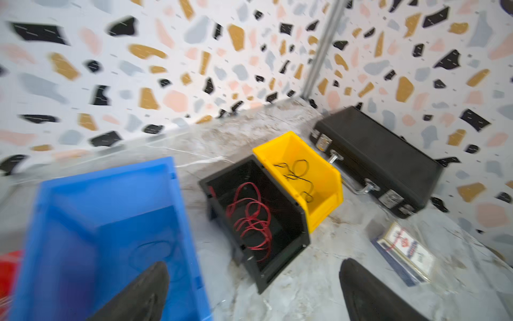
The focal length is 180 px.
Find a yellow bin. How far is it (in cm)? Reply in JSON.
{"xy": [318, 195], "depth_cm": 39.4}
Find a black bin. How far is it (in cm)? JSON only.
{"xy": [220, 185], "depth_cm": 32.9}
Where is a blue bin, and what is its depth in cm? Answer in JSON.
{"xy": [111, 223], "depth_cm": 29.7}
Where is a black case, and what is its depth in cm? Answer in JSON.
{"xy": [382, 158], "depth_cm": 43.5}
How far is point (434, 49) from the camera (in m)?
0.416
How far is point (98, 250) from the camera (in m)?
0.268
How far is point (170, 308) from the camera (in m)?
0.248
